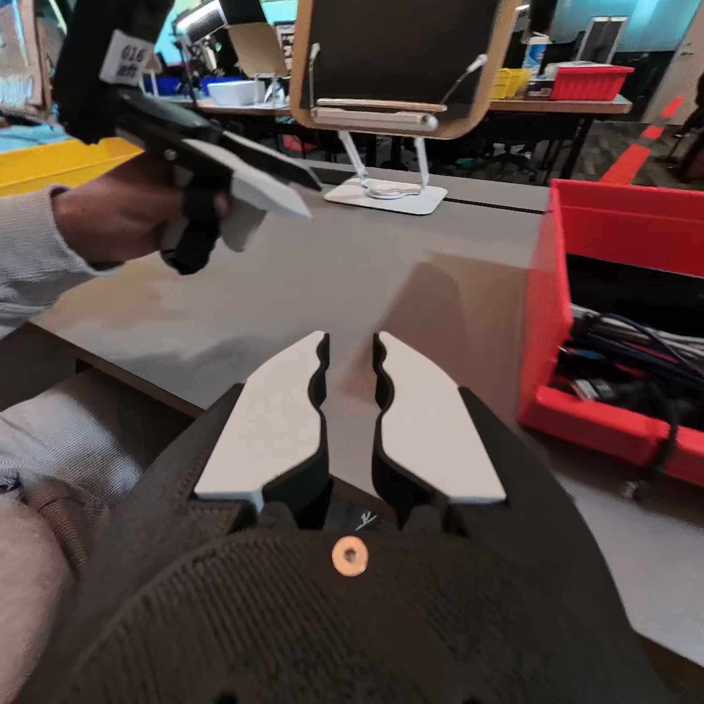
Q: Which has the lower depth value, the red bin @ (x=548, y=343) or pixel (x=478, y=273)? Use a full sentence.
A: Between the red bin @ (x=548, y=343) and pixel (x=478, y=273), the one that comes first in depth is the red bin @ (x=548, y=343).
Q: The white stand @ (x=384, y=190) — depth? Roughly is fine. Use a full sentence.
A: From where the picture was taken, the white stand @ (x=384, y=190) is about 60cm away.
Q: Pixel (x=179, y=475) is how far from the camera? Roughly is fine. Use a full sentence.
A: As far as I can tell, pixel (x=179, y=475) is 7cm from the camera.
Q: Looking at this photo, what's the depth of pixel (x=579, y=174)? Roughly is fine. Use a full sentence.
A: The estimated depth of pixel (x=579, y=174) from the camera is 323cm.
Q: If you measured straight from the white stand @ (x=384, y=190) to pixel (x=11, y=688) with a ruler, what would you get? Roughly is fine. Use a full sentence.
A: The real-world distance between the white stand @ (x=384, y=190) and pixel (x=11, y=688) is approximately 72cm.
Q: Pixel (x=283, y=462) vs pixel (x=11, y=688): is the first one nearer the camera?
A: Yes.
Q: Find out if pixel (x=492, y=392) is farther than 10cm from the camera
A: Yes.
Q: What's the depth to pixel (x=353, y=15)? Roughly is fine. Use a full sentence.
A: Seen from the camera, pixel (x=353, y=15) lies at a depth of 44cm.
